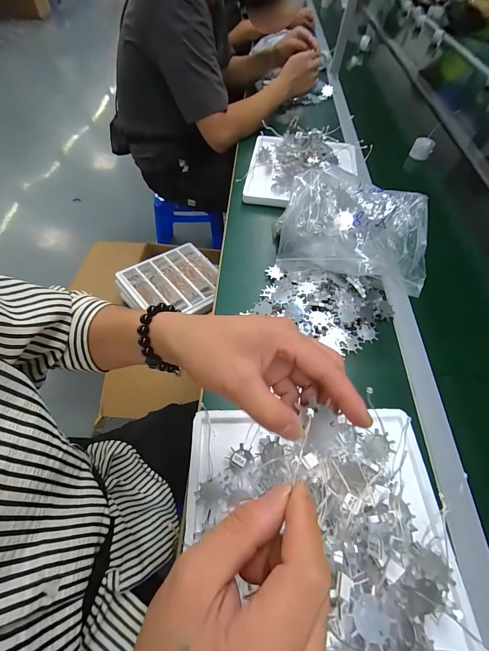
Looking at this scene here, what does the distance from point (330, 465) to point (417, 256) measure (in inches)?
11.19

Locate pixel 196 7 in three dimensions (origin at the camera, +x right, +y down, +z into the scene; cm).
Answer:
(-10.4, -69.2, 63.1)

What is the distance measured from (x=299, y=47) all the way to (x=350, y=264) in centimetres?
83.8

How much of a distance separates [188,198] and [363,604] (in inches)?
45.24

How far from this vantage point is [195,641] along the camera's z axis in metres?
0.12

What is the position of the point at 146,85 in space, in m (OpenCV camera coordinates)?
(-0.275, -0.670, 0.811)

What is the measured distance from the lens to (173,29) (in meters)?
0.68

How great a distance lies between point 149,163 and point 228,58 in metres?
0.51

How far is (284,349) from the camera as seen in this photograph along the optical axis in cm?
20.0

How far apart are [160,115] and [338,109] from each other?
653mm

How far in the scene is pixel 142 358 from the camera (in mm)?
282

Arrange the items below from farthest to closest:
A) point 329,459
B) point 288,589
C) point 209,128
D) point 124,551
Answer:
point 209,128 > point 124,551 > point 329,459 > point 288,589

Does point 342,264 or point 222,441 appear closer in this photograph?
point 222,441

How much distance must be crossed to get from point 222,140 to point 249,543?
0.92 m

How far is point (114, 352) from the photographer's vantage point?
0.946 ft

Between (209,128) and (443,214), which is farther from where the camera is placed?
(443,214)

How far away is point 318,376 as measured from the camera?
0.20 metres

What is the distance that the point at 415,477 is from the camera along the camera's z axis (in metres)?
0.34

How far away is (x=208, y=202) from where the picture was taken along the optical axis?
1.10 m

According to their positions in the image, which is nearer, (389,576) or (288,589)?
(288,589)

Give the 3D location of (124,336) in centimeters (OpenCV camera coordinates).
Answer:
(-11.4, 1.0, 27.6)

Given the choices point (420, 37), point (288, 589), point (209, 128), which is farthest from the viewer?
point (420, 37)

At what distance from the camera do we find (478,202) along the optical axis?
149.0 cm
